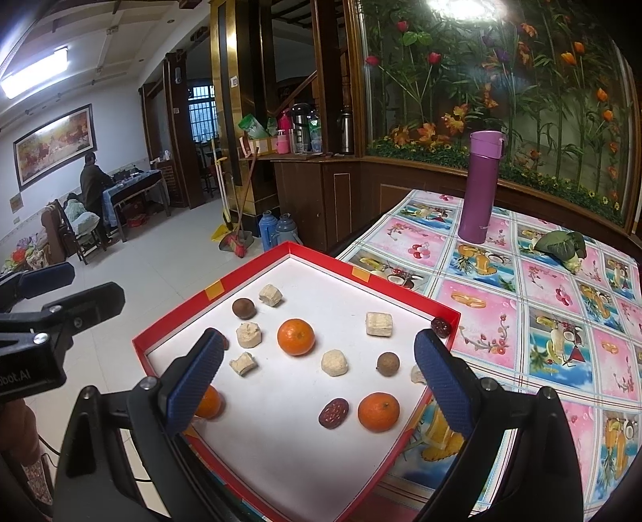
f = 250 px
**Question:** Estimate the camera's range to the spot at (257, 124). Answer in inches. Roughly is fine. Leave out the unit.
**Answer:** 66

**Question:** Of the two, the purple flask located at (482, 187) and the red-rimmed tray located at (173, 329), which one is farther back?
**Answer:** purple flask

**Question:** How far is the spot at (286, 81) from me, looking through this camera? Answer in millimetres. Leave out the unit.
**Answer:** 4120

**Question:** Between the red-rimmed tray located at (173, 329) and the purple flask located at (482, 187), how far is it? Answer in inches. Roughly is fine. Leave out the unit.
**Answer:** 21

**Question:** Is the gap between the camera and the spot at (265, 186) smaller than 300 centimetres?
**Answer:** Yes.

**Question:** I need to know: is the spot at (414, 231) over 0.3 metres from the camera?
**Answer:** Yes.

